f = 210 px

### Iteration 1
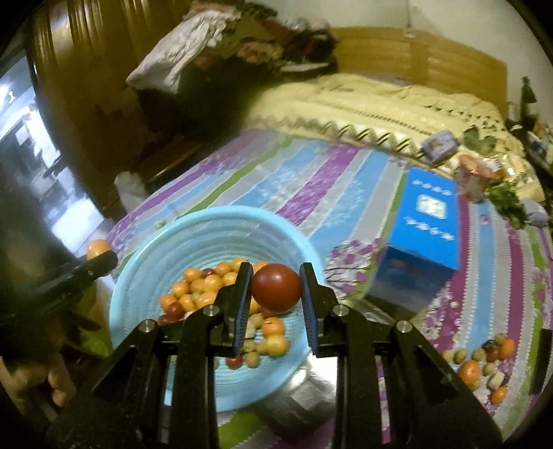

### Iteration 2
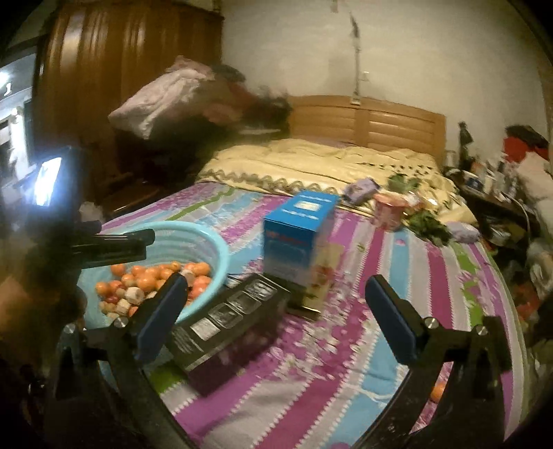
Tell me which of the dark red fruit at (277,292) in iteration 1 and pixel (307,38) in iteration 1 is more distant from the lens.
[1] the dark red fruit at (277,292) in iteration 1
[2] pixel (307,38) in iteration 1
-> 2
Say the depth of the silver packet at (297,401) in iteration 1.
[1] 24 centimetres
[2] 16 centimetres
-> 2
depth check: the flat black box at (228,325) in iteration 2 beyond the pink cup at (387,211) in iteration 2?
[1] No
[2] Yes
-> 1
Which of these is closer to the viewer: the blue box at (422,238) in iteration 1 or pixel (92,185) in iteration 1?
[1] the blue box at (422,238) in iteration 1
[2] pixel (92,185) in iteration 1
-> 1
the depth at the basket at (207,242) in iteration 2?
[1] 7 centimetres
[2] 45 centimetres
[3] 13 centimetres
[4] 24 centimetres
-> 2
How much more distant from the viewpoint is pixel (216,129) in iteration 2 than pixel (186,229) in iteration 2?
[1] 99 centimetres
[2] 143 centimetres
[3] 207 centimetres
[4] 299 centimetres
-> 1
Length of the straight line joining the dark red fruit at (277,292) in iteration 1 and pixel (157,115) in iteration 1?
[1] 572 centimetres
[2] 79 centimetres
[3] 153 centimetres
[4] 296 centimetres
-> 3
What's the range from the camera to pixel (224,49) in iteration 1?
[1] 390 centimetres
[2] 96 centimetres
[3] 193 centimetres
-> 2
